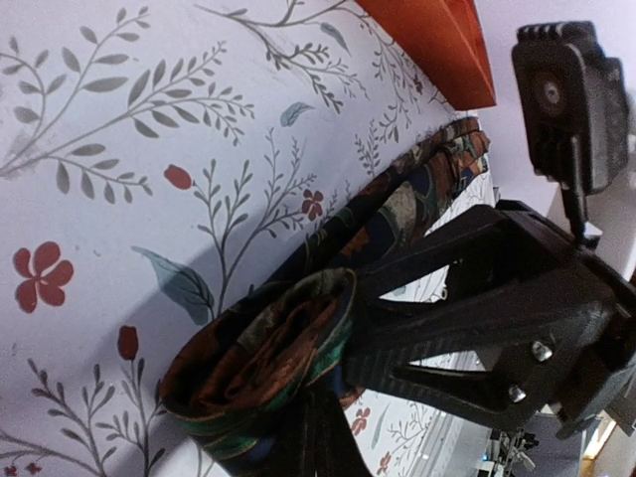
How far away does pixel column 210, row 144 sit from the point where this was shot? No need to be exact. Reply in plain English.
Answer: That's 10 cm.
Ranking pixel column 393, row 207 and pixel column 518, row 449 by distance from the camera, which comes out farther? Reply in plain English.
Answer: I'd go with pixel column 518, row 449.
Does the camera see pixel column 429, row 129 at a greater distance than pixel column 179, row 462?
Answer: Yes
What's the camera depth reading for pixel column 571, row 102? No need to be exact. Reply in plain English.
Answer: The camera is 8 cm from pixel column 571, row 102.
